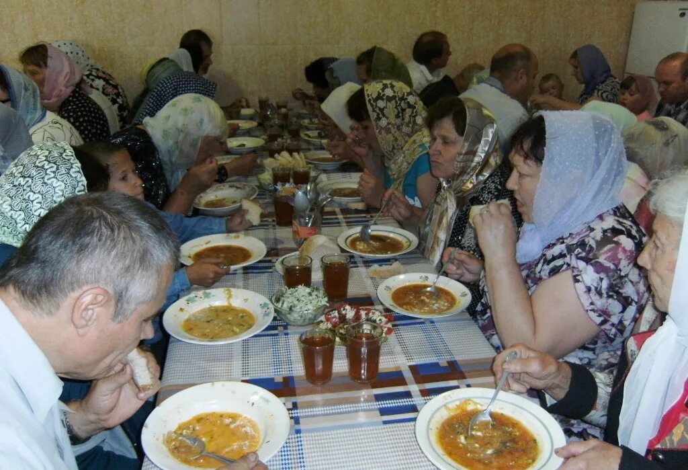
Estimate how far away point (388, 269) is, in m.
2.219
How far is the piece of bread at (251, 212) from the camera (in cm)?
278.3
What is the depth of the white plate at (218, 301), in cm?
190.3
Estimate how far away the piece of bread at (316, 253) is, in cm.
227.7
